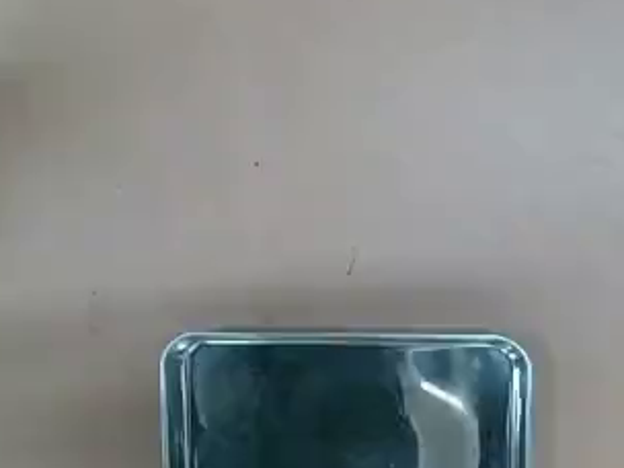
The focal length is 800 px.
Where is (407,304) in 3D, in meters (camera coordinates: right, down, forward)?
(0.069, 0.051, 0.568)

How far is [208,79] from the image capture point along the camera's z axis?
589mm

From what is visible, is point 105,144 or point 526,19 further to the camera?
point 105,144

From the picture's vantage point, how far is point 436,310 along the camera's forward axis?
0.565m

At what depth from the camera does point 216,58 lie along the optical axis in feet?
1.925

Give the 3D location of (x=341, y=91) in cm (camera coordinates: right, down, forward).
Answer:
(2.3, -10.0, 57.1)

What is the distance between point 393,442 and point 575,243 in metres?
0.195

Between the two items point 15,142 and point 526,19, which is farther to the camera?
point 15,142

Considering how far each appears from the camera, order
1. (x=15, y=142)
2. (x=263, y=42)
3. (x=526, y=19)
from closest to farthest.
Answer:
(x=526, y=19) → (x=263, y=42) → (x=15, y=142)

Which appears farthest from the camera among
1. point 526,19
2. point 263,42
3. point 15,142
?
point 15,142

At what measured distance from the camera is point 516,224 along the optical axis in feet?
1.807

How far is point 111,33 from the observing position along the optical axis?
60.1 centimetres

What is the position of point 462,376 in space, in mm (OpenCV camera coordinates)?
(108, 103, 557)

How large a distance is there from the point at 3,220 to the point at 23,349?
0.321 feet

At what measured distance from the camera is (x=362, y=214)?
572 mm

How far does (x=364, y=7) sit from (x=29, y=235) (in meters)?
0.297

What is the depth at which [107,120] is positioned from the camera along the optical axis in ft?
1.983

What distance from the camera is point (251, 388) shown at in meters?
0.587

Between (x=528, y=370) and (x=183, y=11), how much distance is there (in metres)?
0.354

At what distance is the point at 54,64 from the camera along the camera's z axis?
0.610m

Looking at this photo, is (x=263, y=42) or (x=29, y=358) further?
(x=29, y=358)

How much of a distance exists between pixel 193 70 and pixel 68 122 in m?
0.101

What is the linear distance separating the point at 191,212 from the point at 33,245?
0.123 meters
